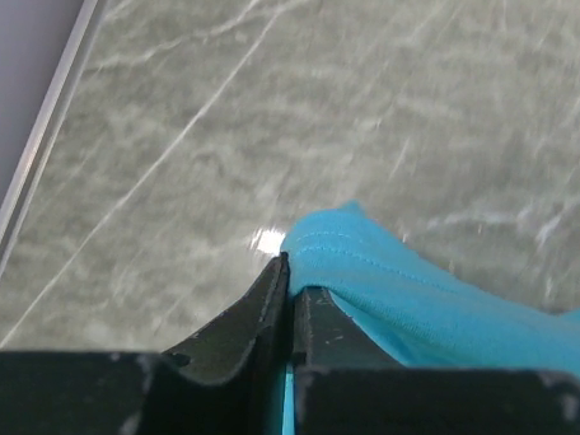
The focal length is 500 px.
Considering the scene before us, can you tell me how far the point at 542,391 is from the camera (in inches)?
1.26

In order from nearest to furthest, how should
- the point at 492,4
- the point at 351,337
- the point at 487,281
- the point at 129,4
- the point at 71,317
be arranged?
the point at 351,337, the point at 487,281, the point at 492,4, the point at 71,317, the point at 129,4

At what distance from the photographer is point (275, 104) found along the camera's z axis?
1.059 ft

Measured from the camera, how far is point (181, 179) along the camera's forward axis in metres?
0.327

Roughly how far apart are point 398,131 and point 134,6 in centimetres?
20.6

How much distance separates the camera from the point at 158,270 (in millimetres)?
322

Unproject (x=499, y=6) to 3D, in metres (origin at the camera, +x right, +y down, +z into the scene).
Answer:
(0.132, -0.133, 0.304)

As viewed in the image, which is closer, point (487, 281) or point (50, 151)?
point (487, 281)

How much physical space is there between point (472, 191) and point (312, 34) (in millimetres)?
144

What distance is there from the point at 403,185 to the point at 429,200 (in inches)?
0.70

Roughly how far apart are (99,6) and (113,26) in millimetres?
32

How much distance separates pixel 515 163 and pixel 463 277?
0.075 meters

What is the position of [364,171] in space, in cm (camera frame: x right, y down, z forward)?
(4.6, -2.9, 30.6)

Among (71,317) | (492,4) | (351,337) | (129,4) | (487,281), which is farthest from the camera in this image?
(129,4)

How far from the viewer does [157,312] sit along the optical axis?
12.52 inches

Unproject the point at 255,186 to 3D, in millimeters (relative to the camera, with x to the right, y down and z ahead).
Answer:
(-22, -20, 318)

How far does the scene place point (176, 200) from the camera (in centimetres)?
32.6

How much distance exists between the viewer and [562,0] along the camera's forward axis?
29.8cm

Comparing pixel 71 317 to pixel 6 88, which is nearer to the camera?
pixel 71 317

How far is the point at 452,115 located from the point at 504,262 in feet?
0.309

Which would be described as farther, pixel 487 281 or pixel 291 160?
pixel 291 160

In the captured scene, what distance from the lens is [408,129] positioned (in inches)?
11.99

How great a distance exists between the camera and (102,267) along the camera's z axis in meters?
0.329
